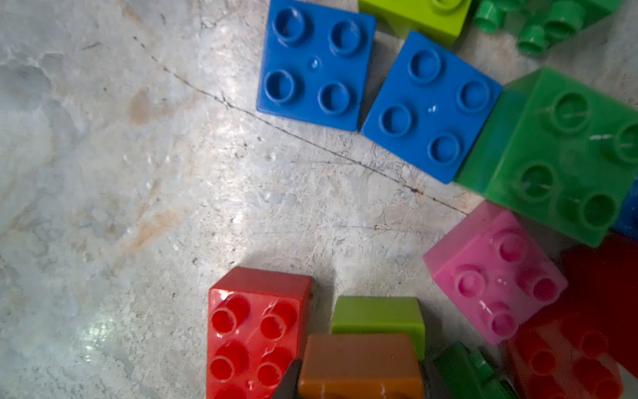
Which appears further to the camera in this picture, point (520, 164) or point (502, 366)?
point (502, 366)

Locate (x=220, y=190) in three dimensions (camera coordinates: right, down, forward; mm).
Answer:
(-36, -3, 121)

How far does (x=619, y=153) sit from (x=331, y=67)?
0.07 metres

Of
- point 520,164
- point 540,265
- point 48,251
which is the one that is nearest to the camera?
point 520,164

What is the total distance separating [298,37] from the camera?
0.09m

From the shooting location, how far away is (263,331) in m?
0.10

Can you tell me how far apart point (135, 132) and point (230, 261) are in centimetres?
5.6

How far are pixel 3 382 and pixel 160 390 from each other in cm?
7.0

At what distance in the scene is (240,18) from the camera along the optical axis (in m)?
0.11

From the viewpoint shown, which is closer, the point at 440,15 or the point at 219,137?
the point at 440,15

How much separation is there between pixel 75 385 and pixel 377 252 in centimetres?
14.3

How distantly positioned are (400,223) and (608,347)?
75mm

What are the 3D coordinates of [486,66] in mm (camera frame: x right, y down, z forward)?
(58, -43, 100)

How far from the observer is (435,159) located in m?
0.09

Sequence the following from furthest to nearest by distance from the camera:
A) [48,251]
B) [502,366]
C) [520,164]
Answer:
1. [48,251]
2. [502,366]
3. [520,164]

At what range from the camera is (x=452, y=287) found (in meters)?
0.09

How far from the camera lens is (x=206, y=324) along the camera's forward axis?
13.3 cm

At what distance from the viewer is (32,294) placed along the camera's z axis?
5.61 inches

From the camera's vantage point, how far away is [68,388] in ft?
0.48

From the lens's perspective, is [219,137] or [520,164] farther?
[219,137]

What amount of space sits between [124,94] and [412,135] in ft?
0.34

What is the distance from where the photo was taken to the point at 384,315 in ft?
0.34

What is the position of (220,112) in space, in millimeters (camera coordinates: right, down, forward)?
(-34, -29, 116)
